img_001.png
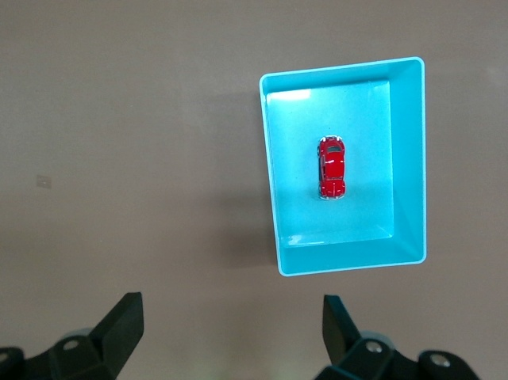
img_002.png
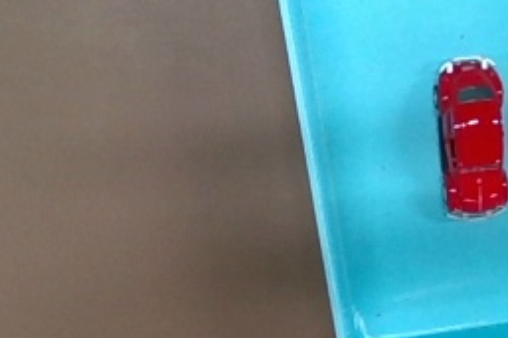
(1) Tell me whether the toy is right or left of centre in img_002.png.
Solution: Right.
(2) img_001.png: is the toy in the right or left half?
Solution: Right.
